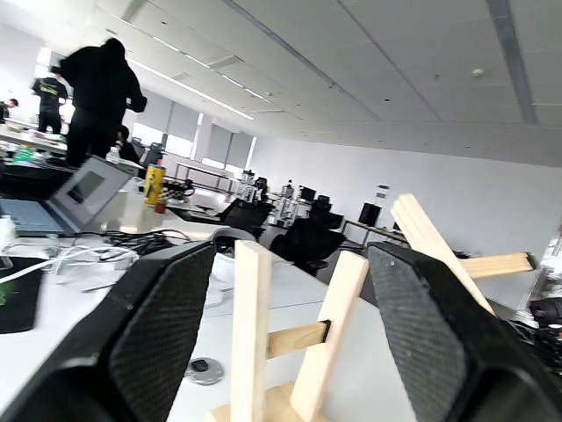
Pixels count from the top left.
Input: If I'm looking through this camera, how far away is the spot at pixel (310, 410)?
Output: Around 13.2 in.
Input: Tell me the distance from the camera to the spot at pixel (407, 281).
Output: The depth is 2.7 in.
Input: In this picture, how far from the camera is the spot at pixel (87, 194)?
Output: I'd say 33.1 in.
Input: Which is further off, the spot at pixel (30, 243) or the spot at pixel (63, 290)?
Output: The spot at pixel (30, 243) is further away.
